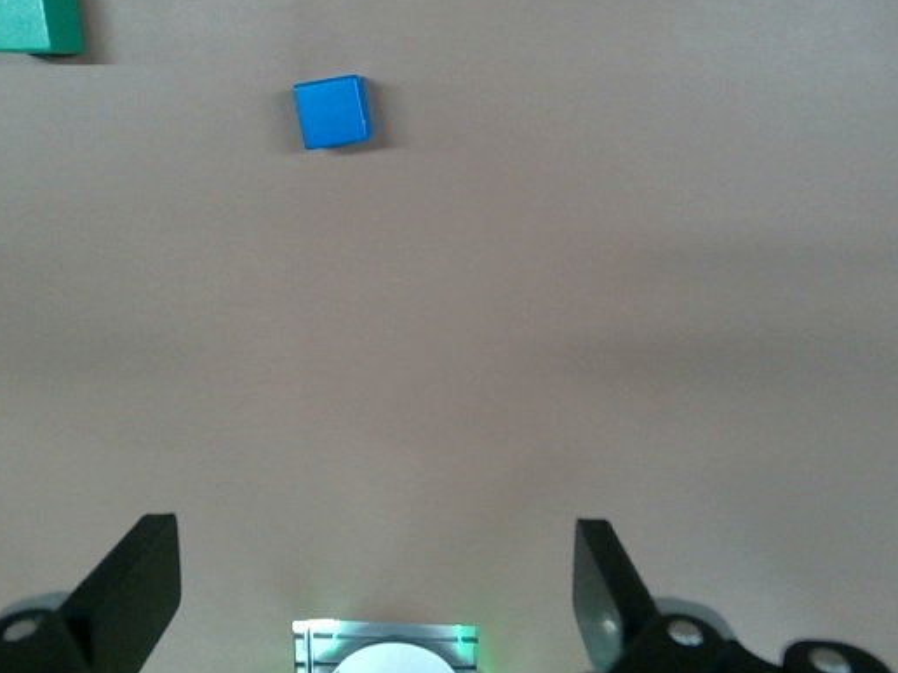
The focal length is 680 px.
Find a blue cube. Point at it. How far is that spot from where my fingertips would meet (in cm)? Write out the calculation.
Where the fingertips would meet: at (384, 535), depth ≈ 16.4 cm
Blue cube: at (333, 113), depth ≈ 51.8 cm
Ahead = object depth - fingertip depth = 51.8 - 16.4 = 35.4 cm
Right of the fingertips ≈ -6.3 cm
Down from the fingertips ≈ -19.5 cm
Total distance = sqrt(ahead^2 + right^2 + down^2) = sqrt(35.4^2 + (-6.3)^2 + (-19.5)^2) = 40.9 cm
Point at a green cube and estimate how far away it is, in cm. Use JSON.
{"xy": [28, 16], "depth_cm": 49.3}
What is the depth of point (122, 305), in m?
0.610
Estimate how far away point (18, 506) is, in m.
0.672
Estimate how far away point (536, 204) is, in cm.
58.1
